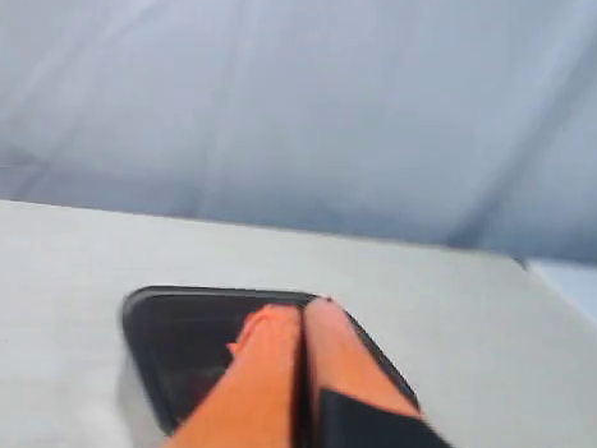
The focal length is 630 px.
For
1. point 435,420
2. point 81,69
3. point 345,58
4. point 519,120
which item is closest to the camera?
point 435,420

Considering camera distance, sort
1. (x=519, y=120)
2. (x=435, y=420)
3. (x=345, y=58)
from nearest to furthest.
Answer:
(x=435, y=420), (x=345, y=58), (x=519, y=120)

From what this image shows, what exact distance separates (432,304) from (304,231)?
235 millimetres

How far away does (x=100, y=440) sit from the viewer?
45.3 centimetres

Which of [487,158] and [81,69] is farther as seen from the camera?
[487,158]

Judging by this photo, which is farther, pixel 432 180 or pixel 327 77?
pixel 432 180

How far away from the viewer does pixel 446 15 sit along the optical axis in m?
0.892

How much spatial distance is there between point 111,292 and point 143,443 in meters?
0.189

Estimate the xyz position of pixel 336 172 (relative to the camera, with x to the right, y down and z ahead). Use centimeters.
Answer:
(5.9, -7.9, 96.6)

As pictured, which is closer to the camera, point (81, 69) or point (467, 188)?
point (81, 69)

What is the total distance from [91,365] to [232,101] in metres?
0.425

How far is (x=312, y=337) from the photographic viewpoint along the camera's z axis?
3.96 inches

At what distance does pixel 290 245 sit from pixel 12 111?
38.1 cm

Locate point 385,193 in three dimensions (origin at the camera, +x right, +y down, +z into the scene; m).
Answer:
(0.143, -0.051, 1.033)

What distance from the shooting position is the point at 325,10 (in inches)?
31.98

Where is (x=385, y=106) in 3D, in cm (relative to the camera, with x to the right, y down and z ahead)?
(13.1, -17.7, 93.6)

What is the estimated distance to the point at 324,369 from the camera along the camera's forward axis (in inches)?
3.62

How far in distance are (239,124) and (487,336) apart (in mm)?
435

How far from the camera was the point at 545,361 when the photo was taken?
84.7cm

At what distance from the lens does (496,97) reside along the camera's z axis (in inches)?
39.82

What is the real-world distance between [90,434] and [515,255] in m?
0.972

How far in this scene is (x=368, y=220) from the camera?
1.051m

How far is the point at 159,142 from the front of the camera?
81.3cm
